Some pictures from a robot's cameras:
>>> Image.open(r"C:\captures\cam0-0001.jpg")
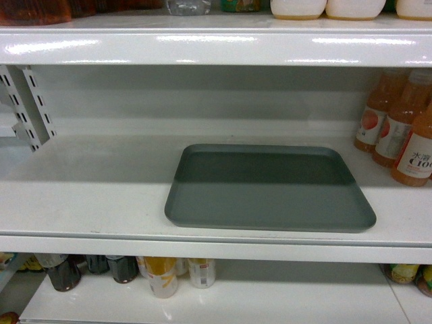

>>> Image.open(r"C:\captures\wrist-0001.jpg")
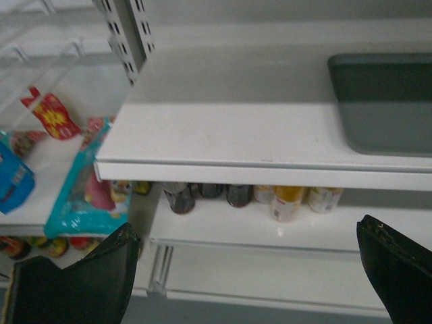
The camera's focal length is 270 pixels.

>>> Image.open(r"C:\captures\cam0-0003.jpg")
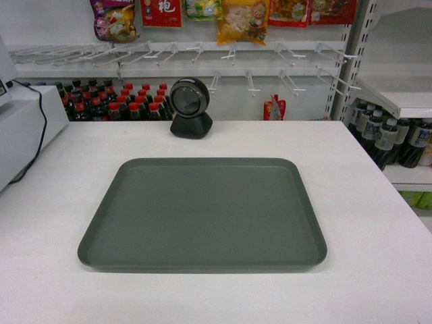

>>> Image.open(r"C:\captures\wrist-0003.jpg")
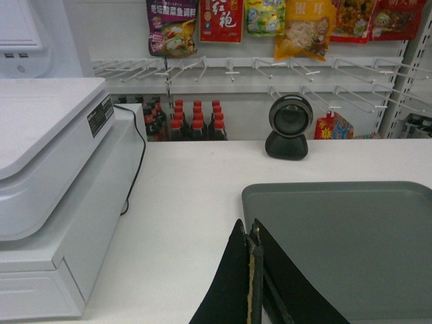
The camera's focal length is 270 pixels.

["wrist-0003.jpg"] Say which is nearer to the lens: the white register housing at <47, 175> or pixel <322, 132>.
the white register housing at <47, 175>
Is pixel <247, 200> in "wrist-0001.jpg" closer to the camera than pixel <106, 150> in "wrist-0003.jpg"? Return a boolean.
false
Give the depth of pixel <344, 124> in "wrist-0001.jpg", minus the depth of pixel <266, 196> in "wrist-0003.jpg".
-82 millimetres
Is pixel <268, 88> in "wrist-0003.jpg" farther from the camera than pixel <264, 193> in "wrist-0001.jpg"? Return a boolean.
true
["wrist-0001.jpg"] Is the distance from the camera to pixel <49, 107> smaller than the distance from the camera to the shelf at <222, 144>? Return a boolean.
false
